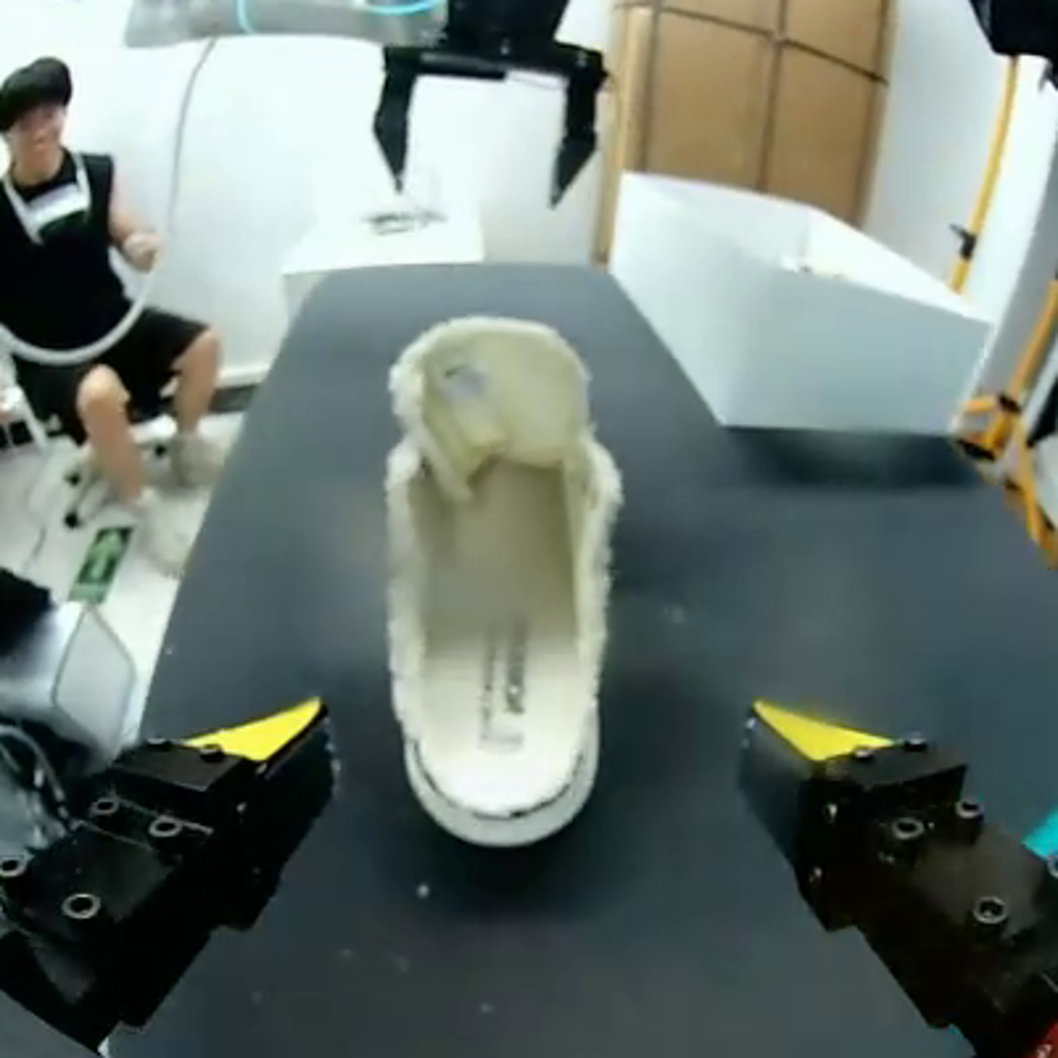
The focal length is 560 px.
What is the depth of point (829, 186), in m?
1.234
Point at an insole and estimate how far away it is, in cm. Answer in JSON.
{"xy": [502, 671], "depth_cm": 23.7}
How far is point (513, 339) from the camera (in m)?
0.221
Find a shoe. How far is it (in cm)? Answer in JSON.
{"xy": [502, 486], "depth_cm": 29.3}
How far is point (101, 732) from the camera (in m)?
0.707
